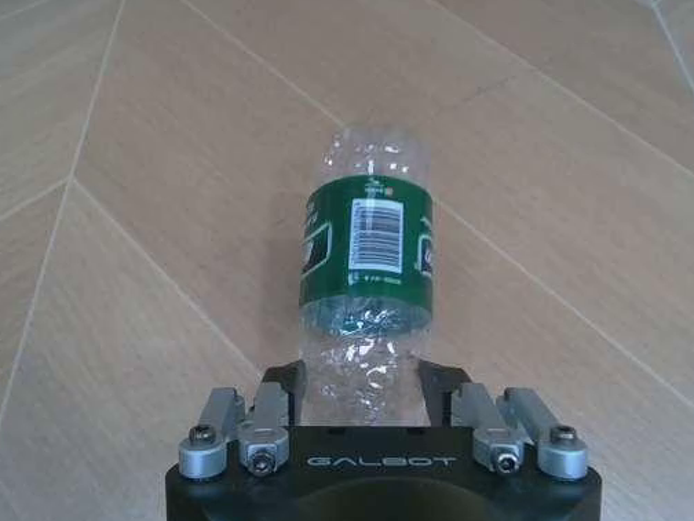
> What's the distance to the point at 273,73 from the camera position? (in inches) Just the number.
14.4
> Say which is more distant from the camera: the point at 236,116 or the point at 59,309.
point at 236,116
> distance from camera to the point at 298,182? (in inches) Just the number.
12.7
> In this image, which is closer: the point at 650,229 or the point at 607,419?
point at 607,419
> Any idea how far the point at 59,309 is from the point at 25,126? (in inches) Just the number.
5.3
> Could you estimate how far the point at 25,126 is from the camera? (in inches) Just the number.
13.1
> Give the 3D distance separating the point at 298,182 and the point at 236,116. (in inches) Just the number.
2.6
